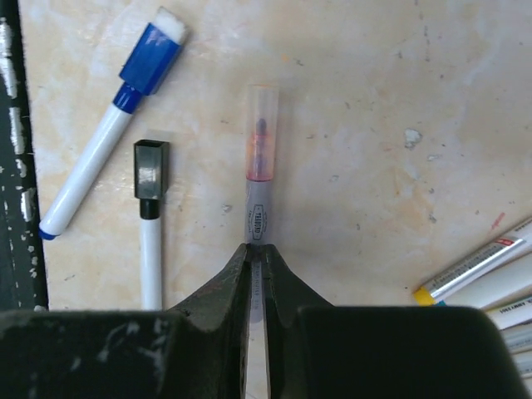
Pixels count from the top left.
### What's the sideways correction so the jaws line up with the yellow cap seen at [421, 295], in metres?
right 0.086 metres

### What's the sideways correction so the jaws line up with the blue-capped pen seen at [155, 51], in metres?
left 0.036 metres

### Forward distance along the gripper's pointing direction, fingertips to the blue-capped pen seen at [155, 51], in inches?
1.5 inches

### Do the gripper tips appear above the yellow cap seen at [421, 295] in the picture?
yes

